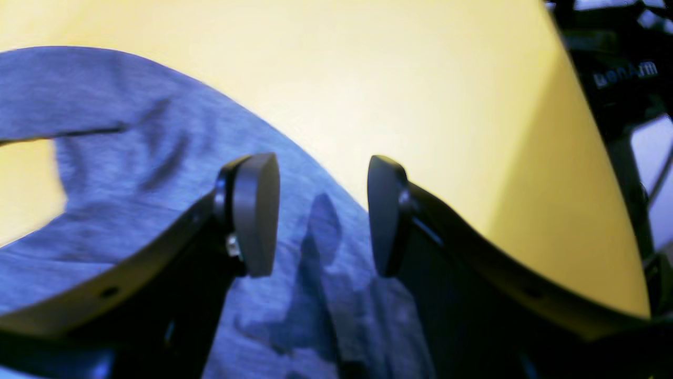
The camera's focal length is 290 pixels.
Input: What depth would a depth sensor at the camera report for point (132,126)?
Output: 21.8 centimeters
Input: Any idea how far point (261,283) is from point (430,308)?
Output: 14.7 centimeters
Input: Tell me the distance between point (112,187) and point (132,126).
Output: 4.8 centimeters
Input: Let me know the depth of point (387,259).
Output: 9.5 centimeters
